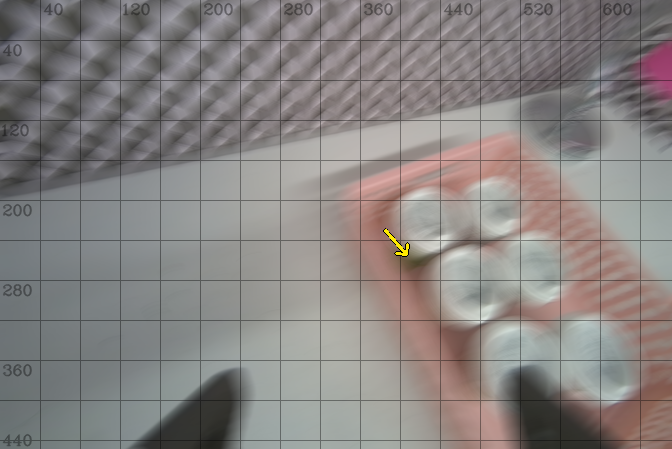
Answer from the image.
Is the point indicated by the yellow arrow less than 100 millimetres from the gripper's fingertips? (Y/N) N
